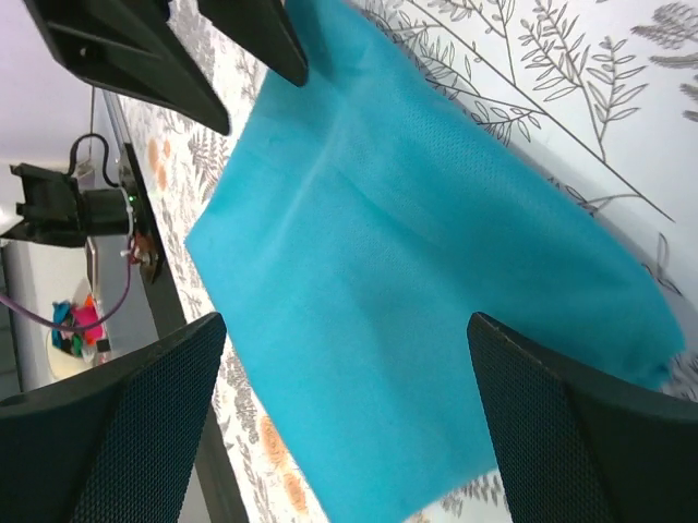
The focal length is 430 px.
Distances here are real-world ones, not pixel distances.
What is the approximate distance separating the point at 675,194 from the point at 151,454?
0.152m

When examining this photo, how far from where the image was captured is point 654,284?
12.2cm

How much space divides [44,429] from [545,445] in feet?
0.300

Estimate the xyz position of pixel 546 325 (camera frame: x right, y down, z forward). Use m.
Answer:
(0.068, 0.020, 0.147)

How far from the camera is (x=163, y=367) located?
10.0 cm

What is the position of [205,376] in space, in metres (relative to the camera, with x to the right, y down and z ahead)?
(-0.043, 0.033, 0.128)

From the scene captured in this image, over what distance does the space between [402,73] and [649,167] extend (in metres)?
0.099

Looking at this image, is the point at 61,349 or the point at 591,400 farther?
the point at 61,349

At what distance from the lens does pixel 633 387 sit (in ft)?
0.274

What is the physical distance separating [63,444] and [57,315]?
7.760 ft

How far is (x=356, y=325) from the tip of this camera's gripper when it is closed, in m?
0.065

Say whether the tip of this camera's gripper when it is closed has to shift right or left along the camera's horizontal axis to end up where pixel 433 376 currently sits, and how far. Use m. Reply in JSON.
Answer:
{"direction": "right", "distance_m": 0.037}

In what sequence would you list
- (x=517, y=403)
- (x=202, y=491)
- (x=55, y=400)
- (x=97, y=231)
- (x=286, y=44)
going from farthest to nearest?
(x=97, y=231) > (x=202, y=491) > (x=286, y=44) > (x=517, y=403) > (x=55, y=400)

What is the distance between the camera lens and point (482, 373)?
0.134 metres

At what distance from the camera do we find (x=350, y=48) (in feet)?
0.648

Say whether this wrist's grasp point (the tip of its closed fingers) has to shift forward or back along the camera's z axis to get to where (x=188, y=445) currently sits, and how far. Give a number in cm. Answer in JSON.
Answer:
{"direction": "back", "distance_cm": 3.4}

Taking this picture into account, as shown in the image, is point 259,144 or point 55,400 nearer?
point 55,400

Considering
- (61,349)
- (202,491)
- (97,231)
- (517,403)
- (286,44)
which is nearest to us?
(517,403)

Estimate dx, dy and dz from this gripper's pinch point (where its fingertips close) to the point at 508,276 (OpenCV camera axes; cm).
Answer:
(5.9, -1.6, 0.6)

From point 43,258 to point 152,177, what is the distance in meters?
2.302

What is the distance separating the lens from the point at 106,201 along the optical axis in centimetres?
53.4

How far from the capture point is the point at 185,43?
0.389 meters

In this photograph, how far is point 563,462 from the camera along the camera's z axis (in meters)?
0.083

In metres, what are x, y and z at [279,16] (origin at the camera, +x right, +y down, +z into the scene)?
(-0.031, -0.110, 0.188)

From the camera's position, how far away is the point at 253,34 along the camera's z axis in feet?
0.672

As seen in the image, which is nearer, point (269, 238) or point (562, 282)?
point (562, 282)

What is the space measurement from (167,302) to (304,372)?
1.107 feet
